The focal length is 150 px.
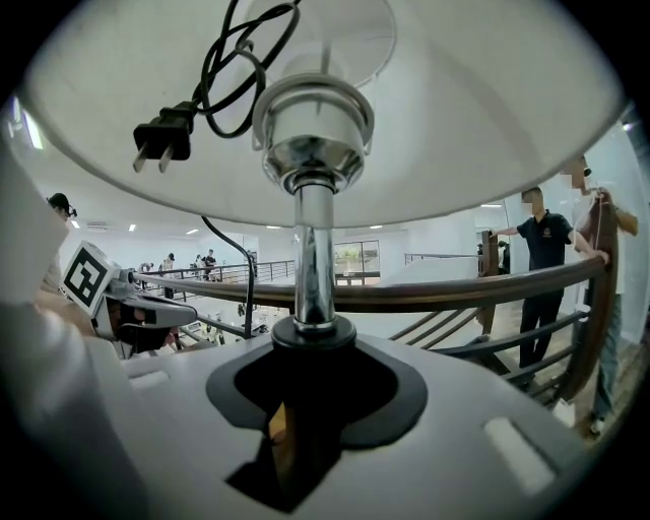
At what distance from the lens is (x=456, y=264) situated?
1.618 meters

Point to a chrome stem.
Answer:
(314, 254)

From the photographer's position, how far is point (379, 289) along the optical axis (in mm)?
424

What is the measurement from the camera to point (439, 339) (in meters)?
1.627

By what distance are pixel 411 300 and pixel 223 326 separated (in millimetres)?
876

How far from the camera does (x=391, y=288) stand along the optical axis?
0.414 m

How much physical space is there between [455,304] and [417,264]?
5.481 ft

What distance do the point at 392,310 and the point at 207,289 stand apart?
863mm

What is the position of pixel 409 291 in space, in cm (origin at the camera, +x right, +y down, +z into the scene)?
(23.8, 9.3, 39.2)

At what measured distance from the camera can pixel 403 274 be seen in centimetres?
183.7

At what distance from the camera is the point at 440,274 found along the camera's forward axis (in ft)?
5.524

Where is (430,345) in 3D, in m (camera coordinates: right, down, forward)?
(1.414, 1.165, 1.658)

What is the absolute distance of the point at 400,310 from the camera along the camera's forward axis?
0.401 metres

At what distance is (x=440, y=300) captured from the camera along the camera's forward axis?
0.360m

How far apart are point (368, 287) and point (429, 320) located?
1.927 m
